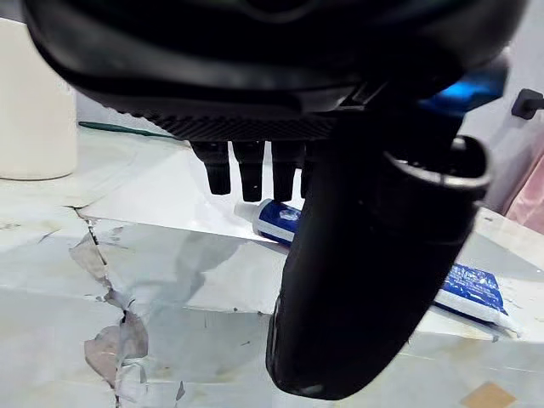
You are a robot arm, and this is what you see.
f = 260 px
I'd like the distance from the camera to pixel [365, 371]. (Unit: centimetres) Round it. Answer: Roughly 7 cm.
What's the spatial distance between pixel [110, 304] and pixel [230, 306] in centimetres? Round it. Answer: Roughly 5 cm.
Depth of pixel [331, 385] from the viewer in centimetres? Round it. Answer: Roughly 7 cm.
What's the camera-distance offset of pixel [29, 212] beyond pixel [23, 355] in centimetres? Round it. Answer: Roughly 4 cm.
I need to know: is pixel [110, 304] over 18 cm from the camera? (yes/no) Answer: No.
